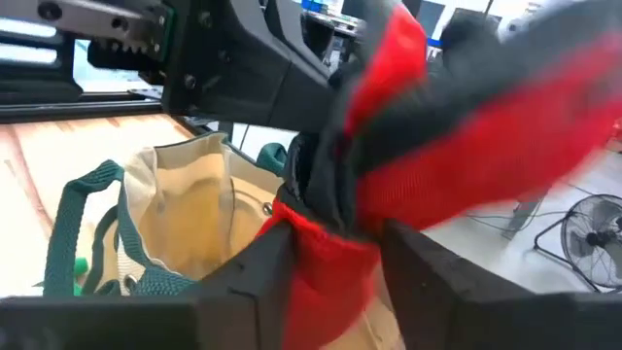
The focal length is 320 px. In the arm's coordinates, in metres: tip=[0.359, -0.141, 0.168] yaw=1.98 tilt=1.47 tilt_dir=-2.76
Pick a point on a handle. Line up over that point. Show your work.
Handle: pixel (93, 183)
Spot straight below the gripper: (339, 230)
Offset right in the picture ≈ -0.127 m
Offset up in the picture ≈ 0.070 m
Picture right, in the arm's axes = (cos(yaw), sin(yaw)) = (cos(1.98), sin(1.98)) = (-0.398, 0.917)
Picture up, in the arm's axes = (-sin(yaw), cos(yaw)) = (-0.917, -0.398)
Move = offset right × picture right + offset up × picture up = -0.127 × (-0.398, 0.917) + 0.070 × (-0.917, -0.398) = (-0.014, -0.144) m
Target = tip + move = (0.359, -0.141) + (-0.014, -0.144) = (0.345, -0.285) m
Length of the move = √((-0.014)² + (-0.144)²) = 0.145 m
Lined up already (within 0.02 m)? 0.145 ≥ 0.02, so no
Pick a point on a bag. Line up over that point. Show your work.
Bag: pixel (190, 212)
Spot straight below the gripper: (339, 230)
Offset right in the picture ≈ -0.085 m
Offset up in the picture ≈ 0.124 m
Picture right, in the arm's axes = (cos(yaw), sin(yaw)) = (cos(1.98), sin(1.98)) = (-0.398, 0.917)
Picture up, in the arm's axes = (-sin(yaw), cos(yaw)) = (-0.917, -0.398)
Move = offset right × picture right + offset up × picture up = -0.085 × (-0.398, 0.917) + 0.124 × (-0.917, -0.398) = (-0.080, -0.127) m
Target = tip + move = (0.359, -0.141) + (-0.080, -0.127) = (0.279, -0.268) m
Length of the move = √((-0.080)² + (-0.127)²) = 0.150 m
Lined up already (within 0.02 m)? 0.150 ≥ 0.02, so no
